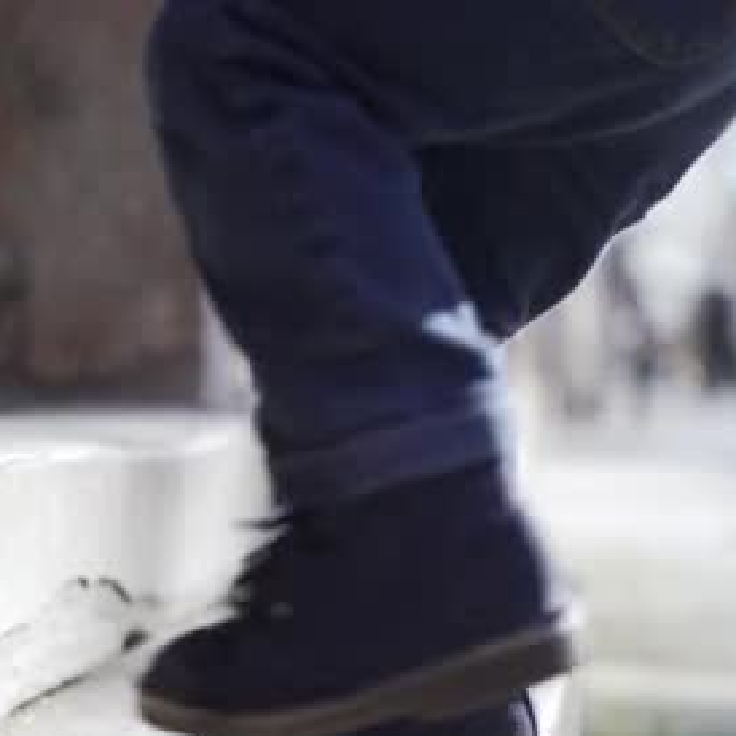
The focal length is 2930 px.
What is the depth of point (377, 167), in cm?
105.1
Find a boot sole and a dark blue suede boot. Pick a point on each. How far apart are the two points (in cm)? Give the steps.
Boot sole: pixel (388, 699), depth ≈ 101.4 cm
Dark blue suede boot: pixel (372, 621), depth ≈ 101.8 cm
Gap in the image plane ≈ 2.7 cm
Depth gap = 101.8 - 101.4 = 0.4 cm
Distance = sqrt(gap in the image plane^2 + depth gap^2) = sqrt(2.7^2 + 0.4^2) = 2.7 cm
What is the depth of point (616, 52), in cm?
107.0
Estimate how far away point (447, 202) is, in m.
1.156
